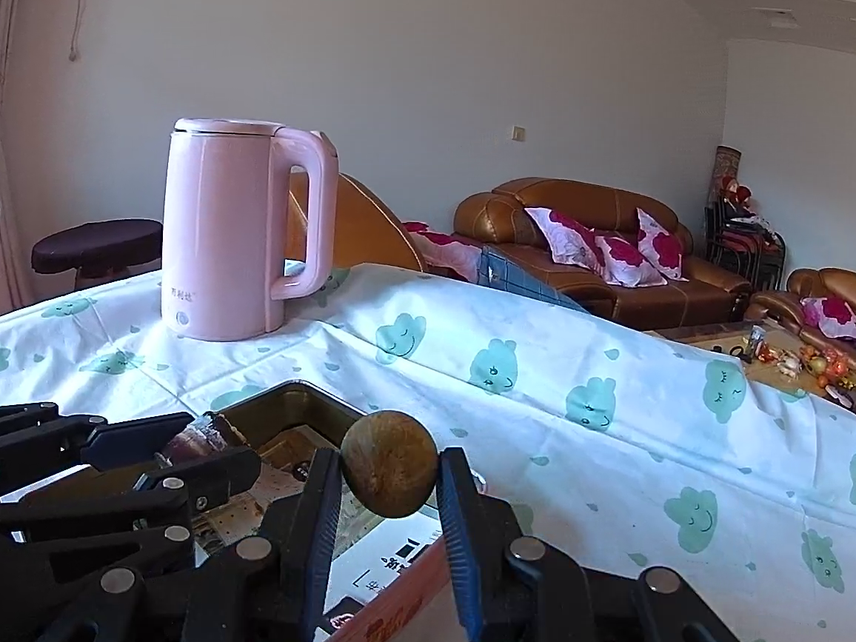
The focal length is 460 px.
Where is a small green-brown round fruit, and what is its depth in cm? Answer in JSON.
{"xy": [389, 453], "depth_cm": 11.2}
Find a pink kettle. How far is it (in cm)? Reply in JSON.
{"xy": [224, 283], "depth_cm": 41.9}
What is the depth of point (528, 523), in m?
0.25
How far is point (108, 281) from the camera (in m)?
1.56
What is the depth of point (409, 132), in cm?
227.5
